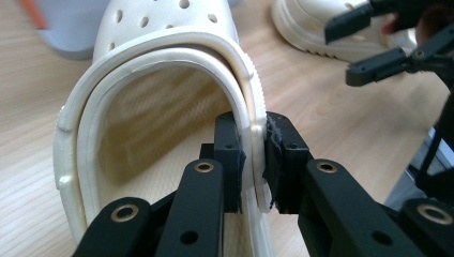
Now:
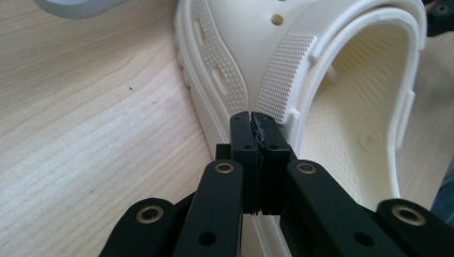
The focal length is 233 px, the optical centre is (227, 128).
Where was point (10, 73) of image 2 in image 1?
[20, 97]
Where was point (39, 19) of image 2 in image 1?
[48, 60]
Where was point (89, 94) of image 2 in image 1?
hidden
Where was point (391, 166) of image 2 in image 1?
hidden
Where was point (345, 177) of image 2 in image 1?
hidden
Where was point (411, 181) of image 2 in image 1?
hidden
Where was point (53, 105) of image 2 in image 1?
[47, 123]
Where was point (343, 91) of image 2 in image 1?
hidden
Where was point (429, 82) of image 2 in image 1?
[375, 126]
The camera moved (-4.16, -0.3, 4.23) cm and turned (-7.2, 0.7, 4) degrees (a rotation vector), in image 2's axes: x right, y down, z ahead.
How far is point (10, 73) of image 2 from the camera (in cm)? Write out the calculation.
Match in image 1: (20, 97)
Lens distortion: small
With the camera's turn undone = (20, 97) rotated by (7.2, -0.7, -4) degrees = (8, 81)
Shift in y = 81 − 73 = 8 px, too small to triangulate
Estimated depth ≈ 13.3 cm
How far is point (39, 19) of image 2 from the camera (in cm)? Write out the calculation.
Match in image 1: (48, 60)
Lens distortion: small
With the camera's turn undone = (48, 60) rotated by (7.2, -0.7, -4) degrees = (30, 40)
Shift in y = 40 − 19 = 21 px
Pixels from centre = 40 − 128 = -88 px
Depth = (focal length × move down − pixels from centre × move ahead) ÷ shift = (233 × (-0.3) − (-88) × 4.23) ÷ 21 = (-69.9 − (-372.24)) ÷ 21 = 302.34 ÷ 21 = 14.4 cm
